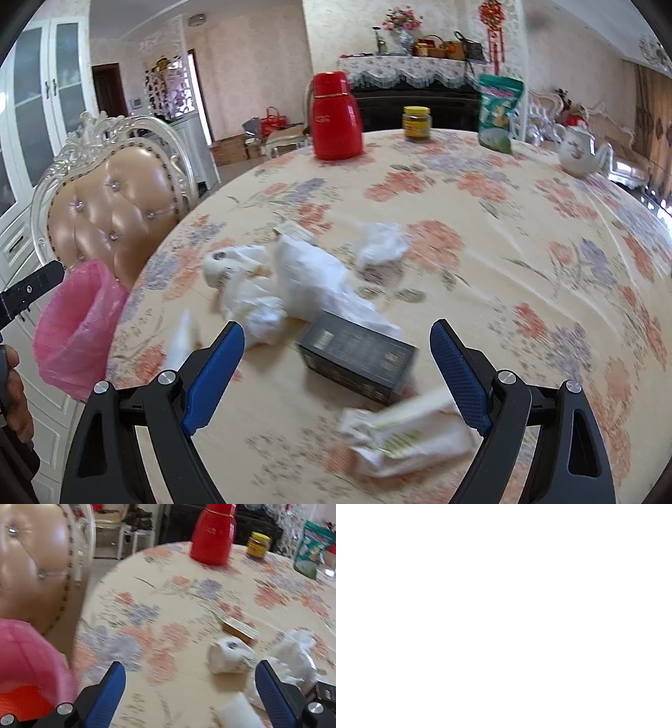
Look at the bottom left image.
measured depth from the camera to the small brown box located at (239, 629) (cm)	40
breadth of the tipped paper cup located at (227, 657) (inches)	3
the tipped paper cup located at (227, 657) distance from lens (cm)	28
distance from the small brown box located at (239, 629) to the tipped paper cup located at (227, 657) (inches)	5
